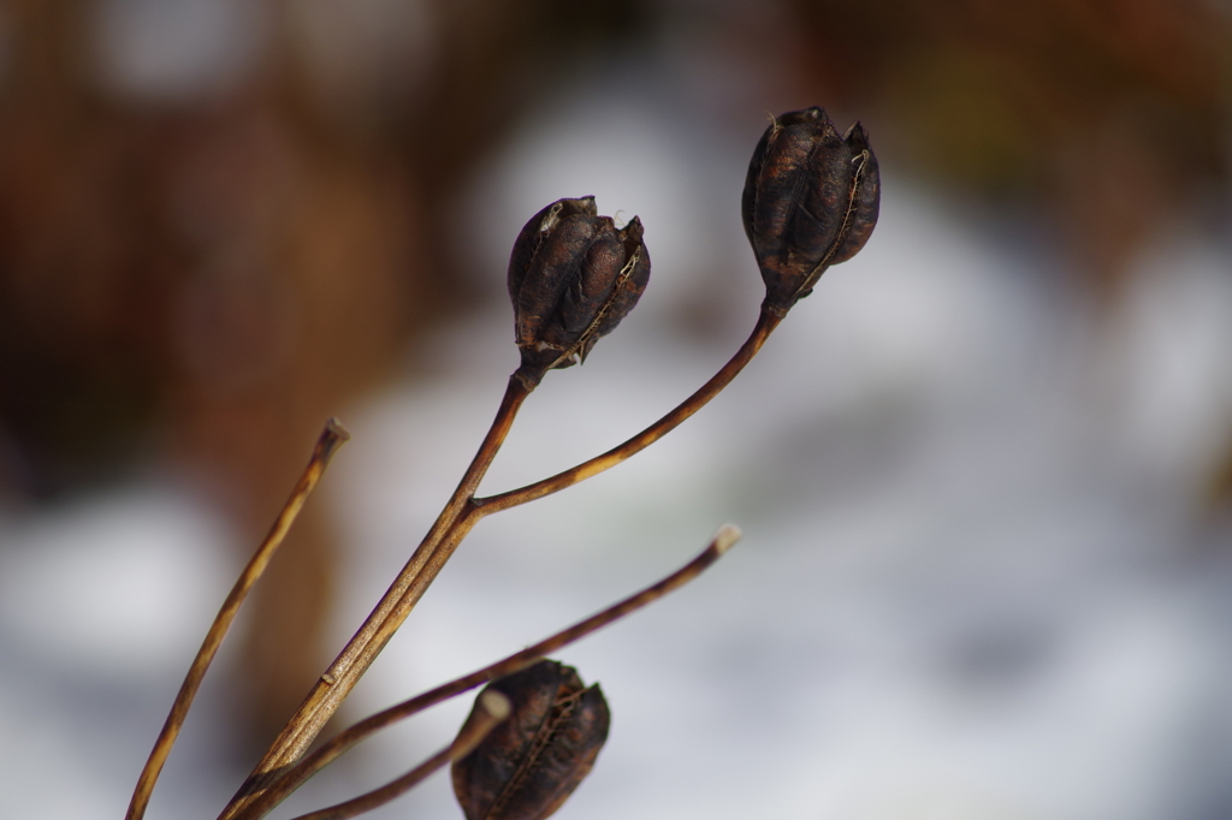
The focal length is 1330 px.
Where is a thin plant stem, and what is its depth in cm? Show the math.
Position in the image: (643, 437)
Endpoints: (481, 515), (780, 320)
Span in pixels = sqrt((780 - 481)^2 + (515 - 320)^2) = 357 px
Real span: about 3.1 cm
Depth = focal length * real span / span in pixels = 1330 * 3.1 / 357 = 11.5 cm
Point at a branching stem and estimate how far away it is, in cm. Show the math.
Position in the image: (484, 676)
Endpoints: (244, 813), (739, 535)
Span in pixels = sqrt((739 - 244)^2 + (813 - 535)^2) = 568 px
Real span: about 4.5 cm
Depth = focal length * real span / span in pixels = 1330 * 4.5 / 568 = 10.5 cm
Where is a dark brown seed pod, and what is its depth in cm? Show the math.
Position in the image: (807, 201)
Endpoints: (780, 314), (824, 112)
Span in pixels = sqrt((824 - 780)^2 + (314 - 112)^2) = 207 px
Real span: about 1.8 cm
Depth = focal length * real span / span in pixels = 1330 * 1.8 / 207 = 11.6 cm
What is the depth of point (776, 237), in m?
0.119
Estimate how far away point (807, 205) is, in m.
0.117
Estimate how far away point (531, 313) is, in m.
0.119
